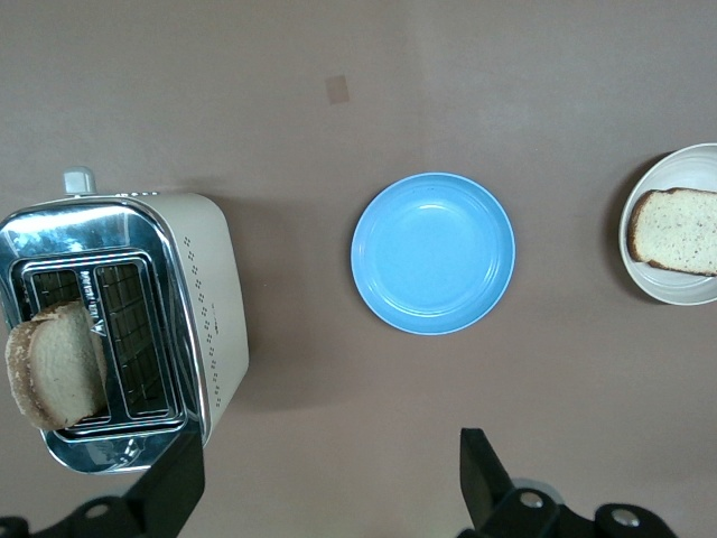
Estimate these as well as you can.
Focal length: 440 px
If the toaster were dragged vertically to the bottom of the photo, would the bottom-right quarter contain it?
no
Panning which way, left or right, would carry the toaster out of view before it ever reaches the centre?
right
